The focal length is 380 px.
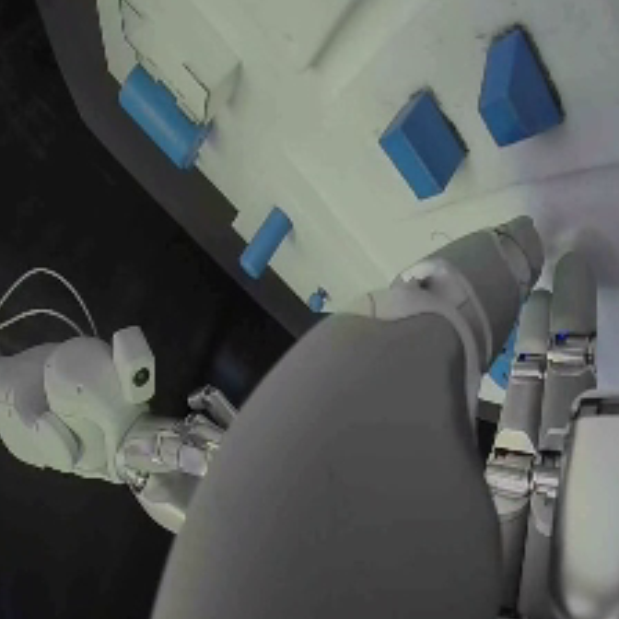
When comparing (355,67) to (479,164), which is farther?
(355,67)

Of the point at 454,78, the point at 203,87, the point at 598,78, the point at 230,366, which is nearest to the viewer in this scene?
the point at 598,78

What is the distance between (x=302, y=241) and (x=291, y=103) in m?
0.095

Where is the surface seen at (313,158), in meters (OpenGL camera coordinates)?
(0.000, 0.064, -0.203)

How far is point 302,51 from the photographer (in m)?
0.138

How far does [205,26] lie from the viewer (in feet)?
0.586

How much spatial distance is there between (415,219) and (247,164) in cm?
14.3

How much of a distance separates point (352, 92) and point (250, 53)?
0.071 metres

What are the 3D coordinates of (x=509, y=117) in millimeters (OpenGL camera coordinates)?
(41, 36, -73)

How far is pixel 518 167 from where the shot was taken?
4.00 inches

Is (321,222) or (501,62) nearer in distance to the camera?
(501,62)

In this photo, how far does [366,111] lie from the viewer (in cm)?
13.7

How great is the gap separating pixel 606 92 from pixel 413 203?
3.57 inches

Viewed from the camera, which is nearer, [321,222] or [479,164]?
[479,164]

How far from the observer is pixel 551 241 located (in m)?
0.117

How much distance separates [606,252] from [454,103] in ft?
0.214

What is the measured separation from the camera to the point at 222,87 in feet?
0.629

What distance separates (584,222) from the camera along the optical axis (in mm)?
100

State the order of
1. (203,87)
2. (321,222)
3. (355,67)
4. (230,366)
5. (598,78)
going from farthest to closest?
(230,366), (321,222), (203,87), (355,67), (598,78)

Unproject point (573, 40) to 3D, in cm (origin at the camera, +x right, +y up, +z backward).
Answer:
(5.3, 5.2, -6.4)

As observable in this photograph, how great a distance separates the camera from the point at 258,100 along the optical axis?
20.3 cm

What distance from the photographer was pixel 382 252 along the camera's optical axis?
220mm

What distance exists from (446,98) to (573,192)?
0.046 m
